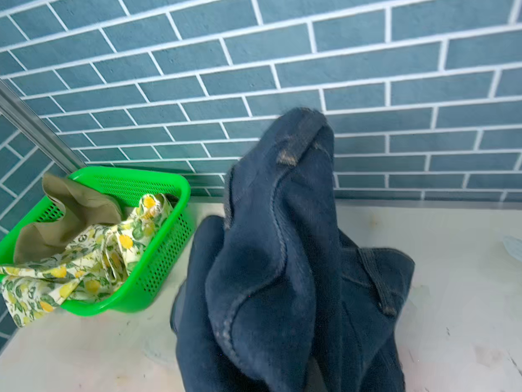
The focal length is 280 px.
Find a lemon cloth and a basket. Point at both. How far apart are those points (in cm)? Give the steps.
Lemon cloth: at (87, 272), depth ≈ 46.1 cm
Basket: at (121, 182), depth ≈ 62.7 cm
Gap across the image ≈ 15.5 cm
Depth gap = 62.7 - 46.1 = 16.6 cm
Total distance = √(gap across the image² + depth gap²) = √(15.5² + 16.6²) = 22.7 cm
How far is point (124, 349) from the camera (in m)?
0.481
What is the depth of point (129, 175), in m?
0.604
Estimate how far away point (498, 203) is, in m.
0.476
